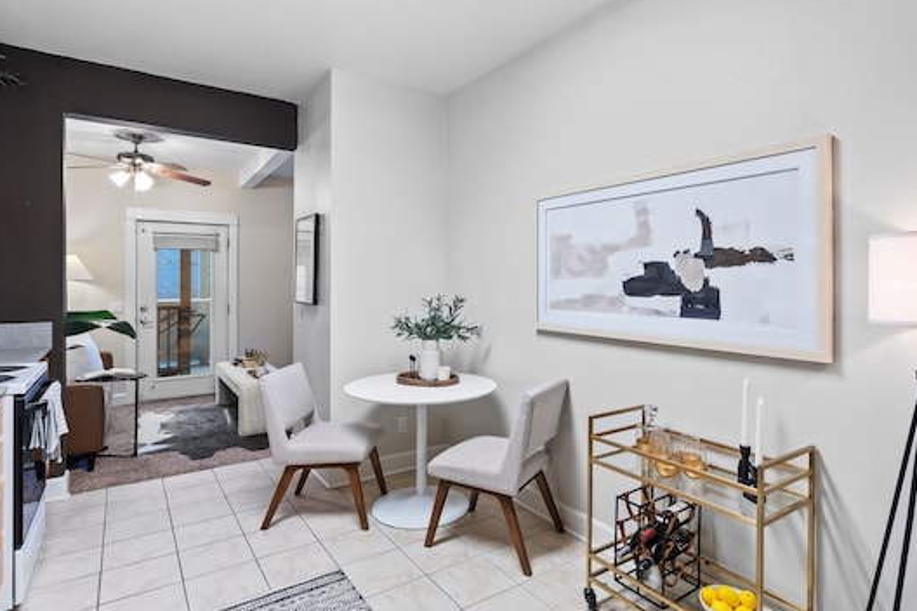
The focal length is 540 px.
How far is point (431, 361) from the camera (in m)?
3.135
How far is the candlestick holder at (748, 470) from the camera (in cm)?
179.8
